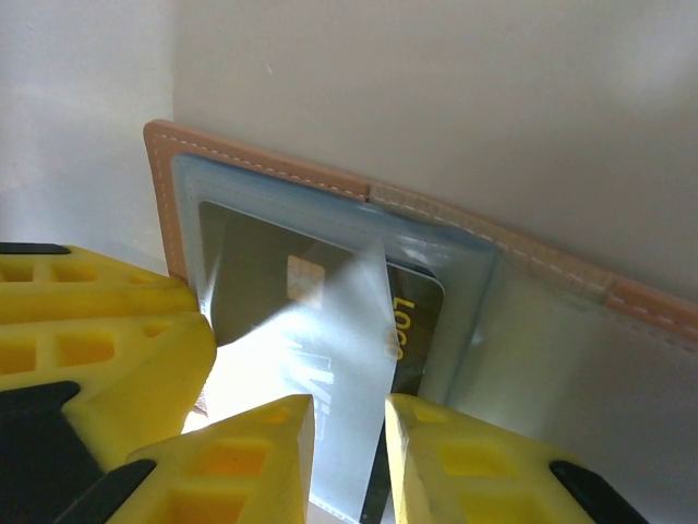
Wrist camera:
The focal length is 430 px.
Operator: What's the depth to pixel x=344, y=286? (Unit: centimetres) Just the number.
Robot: 8.8
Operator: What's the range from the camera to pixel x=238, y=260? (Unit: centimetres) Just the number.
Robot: 10.0
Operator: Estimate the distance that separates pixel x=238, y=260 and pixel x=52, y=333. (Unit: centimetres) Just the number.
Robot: 4.0
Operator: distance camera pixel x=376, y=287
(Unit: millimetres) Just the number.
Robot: 84
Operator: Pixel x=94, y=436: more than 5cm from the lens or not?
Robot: Yes
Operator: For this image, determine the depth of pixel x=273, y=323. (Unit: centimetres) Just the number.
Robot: 10.3
